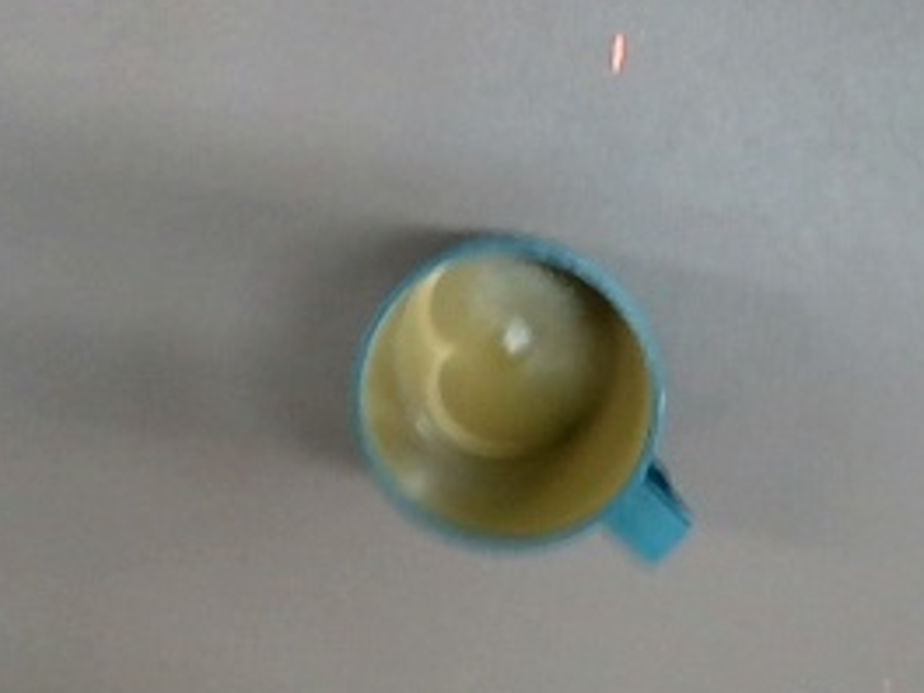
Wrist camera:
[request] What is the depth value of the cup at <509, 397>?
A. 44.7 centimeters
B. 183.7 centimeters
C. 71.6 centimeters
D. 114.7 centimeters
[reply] A
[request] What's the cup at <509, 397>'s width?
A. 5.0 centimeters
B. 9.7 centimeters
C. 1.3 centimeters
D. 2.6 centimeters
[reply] B
